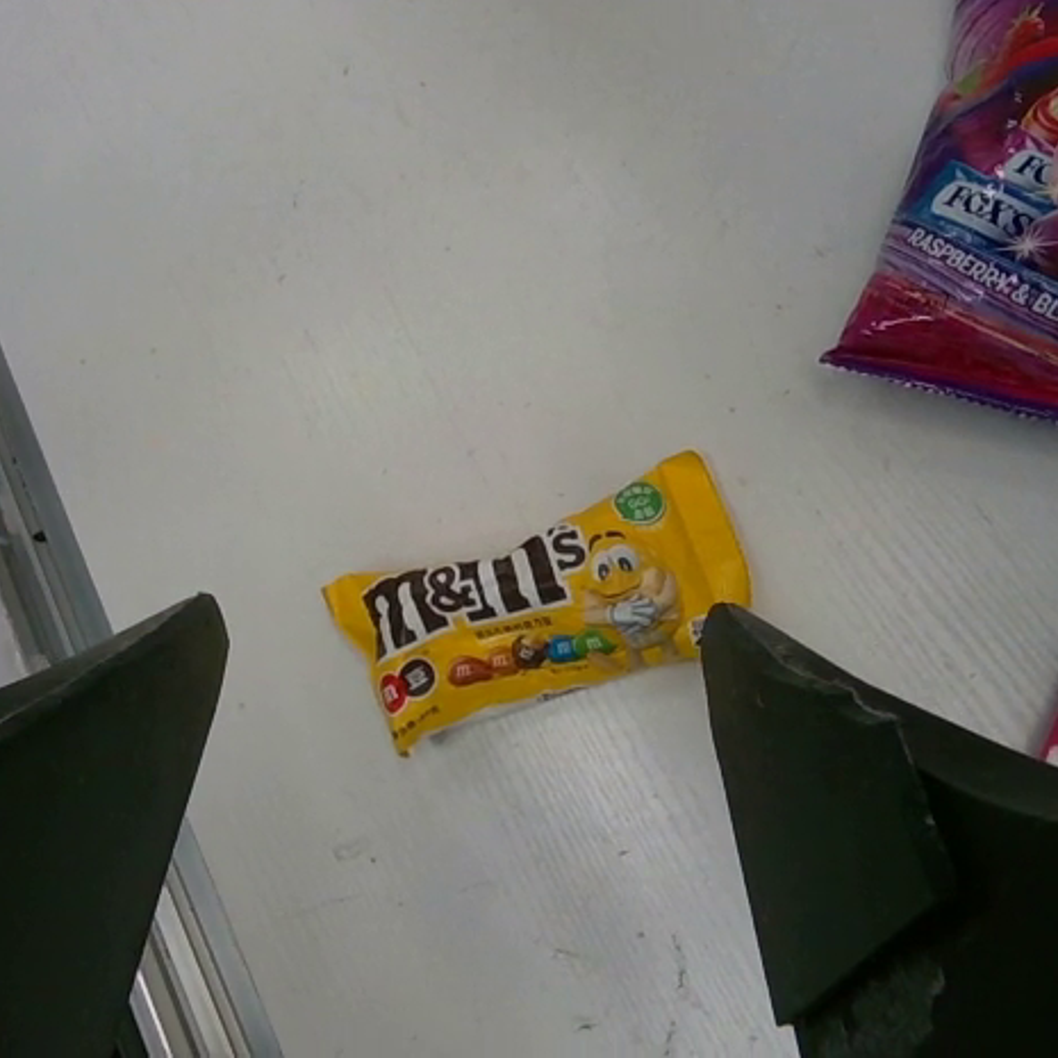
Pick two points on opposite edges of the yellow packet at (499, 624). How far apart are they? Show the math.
Real span ≈ 12.1 cm
Endpoints: (371, 671), (735, 538)
Span in the image = √((735 - 371)² + (671 - 538)²) = 388 px
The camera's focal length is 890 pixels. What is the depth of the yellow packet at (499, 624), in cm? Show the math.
Depth = focal length · real span / span in the image = 890 · 12.1 / 388 = 27.8 cm
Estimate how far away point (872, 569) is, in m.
0.267
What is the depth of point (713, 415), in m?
0.290
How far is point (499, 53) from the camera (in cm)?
33.8
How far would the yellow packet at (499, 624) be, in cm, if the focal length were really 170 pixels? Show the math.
Depth = focal length · real span / span in the image = 170 · 12.1 / 388 = 5.3 cm
